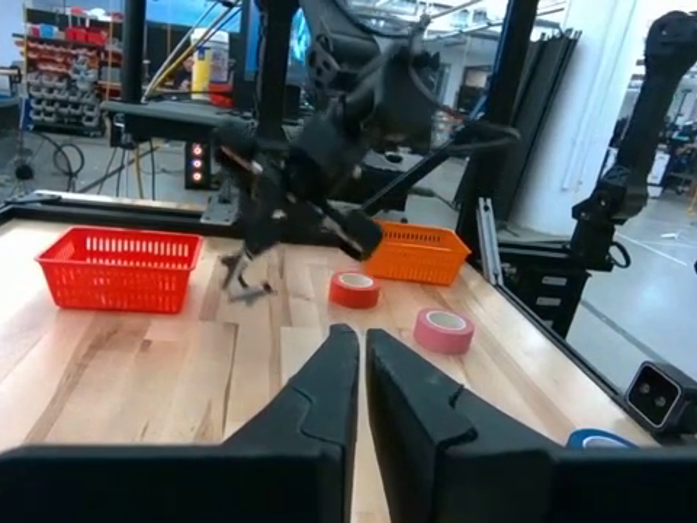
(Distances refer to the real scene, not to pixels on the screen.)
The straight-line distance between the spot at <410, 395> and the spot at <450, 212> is 843 millimeters.
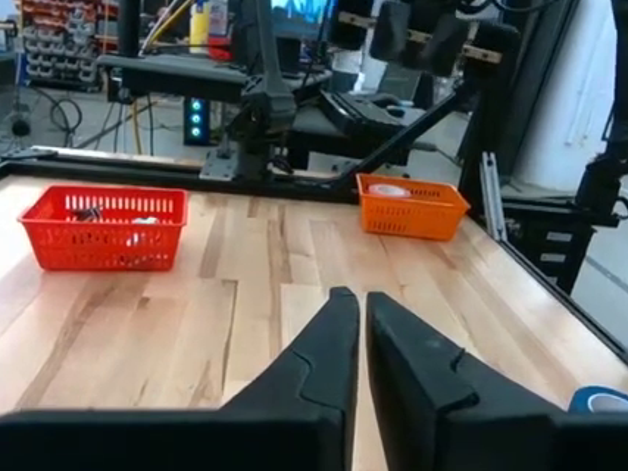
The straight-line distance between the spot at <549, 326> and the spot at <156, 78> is 704 millimeters.
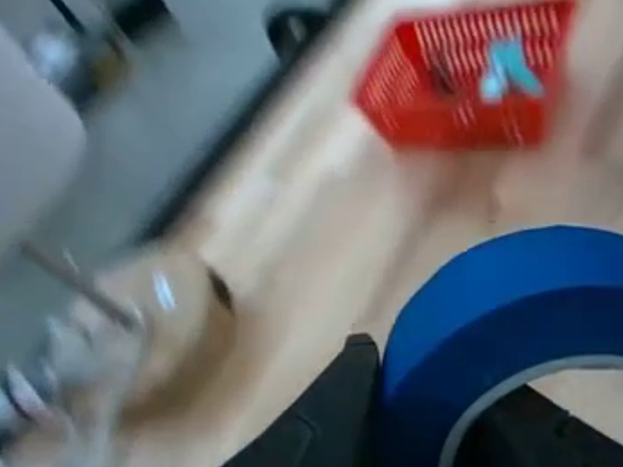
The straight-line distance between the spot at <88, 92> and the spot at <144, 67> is 277 millimeters.
